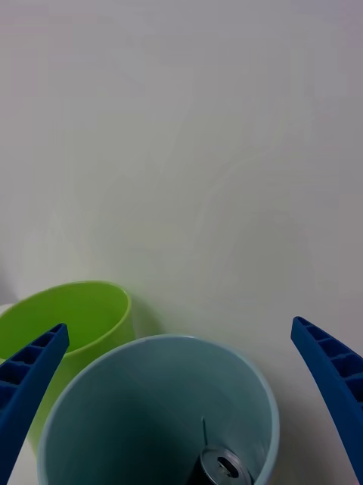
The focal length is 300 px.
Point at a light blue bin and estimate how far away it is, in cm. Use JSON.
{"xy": [144, 411], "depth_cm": 29.0}
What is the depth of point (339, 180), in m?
0.197
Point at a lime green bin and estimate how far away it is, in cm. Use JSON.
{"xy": [94, 319], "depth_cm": 43.4}
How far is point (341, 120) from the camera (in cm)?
18.6
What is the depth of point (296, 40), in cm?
18.6
